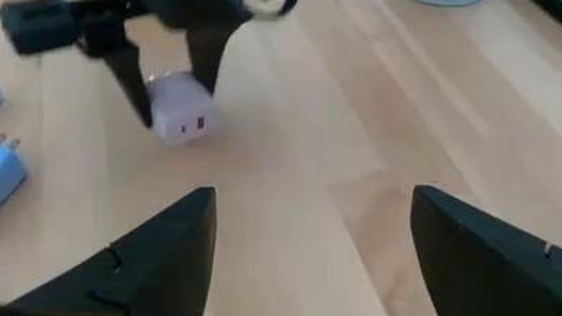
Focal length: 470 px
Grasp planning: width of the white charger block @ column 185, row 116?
1.7 in
